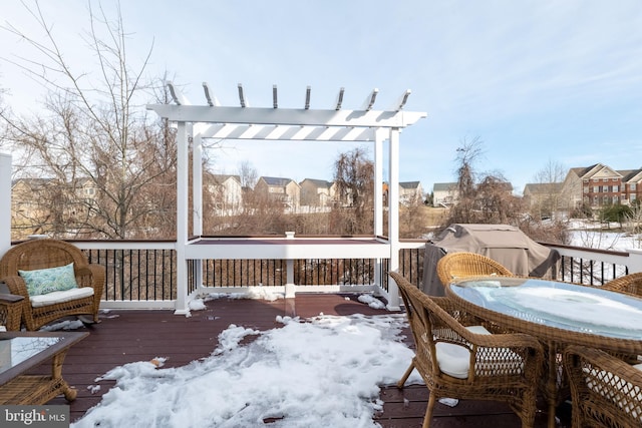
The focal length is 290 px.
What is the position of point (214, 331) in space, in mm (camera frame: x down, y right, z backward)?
(1265, -1151, -3154)

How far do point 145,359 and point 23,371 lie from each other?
113 cm

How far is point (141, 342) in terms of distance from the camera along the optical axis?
287 centimetres

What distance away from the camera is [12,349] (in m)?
1.82

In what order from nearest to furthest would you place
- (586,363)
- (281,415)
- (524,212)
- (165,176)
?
1. (586,363)
2. (281,415)
3. (165,176)
4. (524,212)

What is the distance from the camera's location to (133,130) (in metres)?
6.76

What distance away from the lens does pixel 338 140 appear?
4.79 meters

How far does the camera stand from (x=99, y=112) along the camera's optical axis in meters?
6.44

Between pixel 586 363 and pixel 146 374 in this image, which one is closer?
pixel 586 363

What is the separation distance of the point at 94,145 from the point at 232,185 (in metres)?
3.16

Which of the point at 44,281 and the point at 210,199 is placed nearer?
the point at 44,281

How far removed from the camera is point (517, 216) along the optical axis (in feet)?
29.2

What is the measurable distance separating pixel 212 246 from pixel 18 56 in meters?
5.55

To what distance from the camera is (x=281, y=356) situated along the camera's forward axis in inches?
99.3

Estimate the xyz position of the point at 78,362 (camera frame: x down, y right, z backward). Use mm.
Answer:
(1244, -2029, -2451)

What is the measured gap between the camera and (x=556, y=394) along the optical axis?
1.61 metres

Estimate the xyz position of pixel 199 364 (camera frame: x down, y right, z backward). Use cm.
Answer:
(124, -101, -242)

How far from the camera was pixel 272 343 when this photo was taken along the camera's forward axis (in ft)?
9.16

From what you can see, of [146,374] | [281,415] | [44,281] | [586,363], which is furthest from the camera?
[44,281]

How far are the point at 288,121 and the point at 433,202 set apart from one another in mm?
7540

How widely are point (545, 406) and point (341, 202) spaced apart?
7355 mm

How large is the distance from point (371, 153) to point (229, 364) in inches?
302

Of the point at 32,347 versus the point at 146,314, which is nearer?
the point at 32,347
